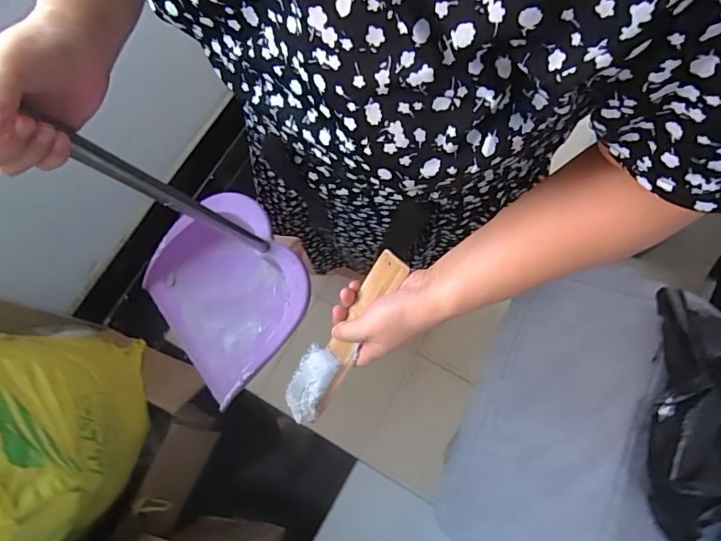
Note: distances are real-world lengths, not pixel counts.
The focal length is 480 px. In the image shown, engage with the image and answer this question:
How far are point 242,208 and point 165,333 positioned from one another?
761 millimetres

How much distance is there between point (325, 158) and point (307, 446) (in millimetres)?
1900

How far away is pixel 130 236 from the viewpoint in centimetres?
125.6

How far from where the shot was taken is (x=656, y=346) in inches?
32.61

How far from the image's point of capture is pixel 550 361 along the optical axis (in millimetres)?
901

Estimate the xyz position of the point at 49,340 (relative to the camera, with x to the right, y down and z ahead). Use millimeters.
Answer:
(-578, 131, 894)

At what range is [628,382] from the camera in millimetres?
829

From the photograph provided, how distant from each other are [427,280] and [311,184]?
152mm

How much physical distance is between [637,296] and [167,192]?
0.813 meters

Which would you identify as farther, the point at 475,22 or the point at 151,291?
the point at 151,291

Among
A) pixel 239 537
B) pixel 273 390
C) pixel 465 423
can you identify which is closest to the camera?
pixel 465 423

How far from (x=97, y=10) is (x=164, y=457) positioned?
87.0 cm

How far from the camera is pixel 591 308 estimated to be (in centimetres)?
90.3

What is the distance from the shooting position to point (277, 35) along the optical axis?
281 mm

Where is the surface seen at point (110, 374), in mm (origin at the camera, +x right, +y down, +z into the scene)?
(-500, 209, 958)

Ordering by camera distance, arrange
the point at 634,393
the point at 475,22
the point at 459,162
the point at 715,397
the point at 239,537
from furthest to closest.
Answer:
the point at 239,537, the point at 634,393, the point at 715,397, the point at 459,162, the point at 475,22

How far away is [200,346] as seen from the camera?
77.3 centimetres

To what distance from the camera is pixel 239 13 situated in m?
0.286

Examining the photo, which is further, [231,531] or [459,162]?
[231,531]

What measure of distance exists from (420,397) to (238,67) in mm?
988

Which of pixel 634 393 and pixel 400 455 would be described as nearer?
pixel 634 393

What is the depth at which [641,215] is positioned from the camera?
0.313 meters

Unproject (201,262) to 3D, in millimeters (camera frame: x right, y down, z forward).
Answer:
(-266, -12, 804)
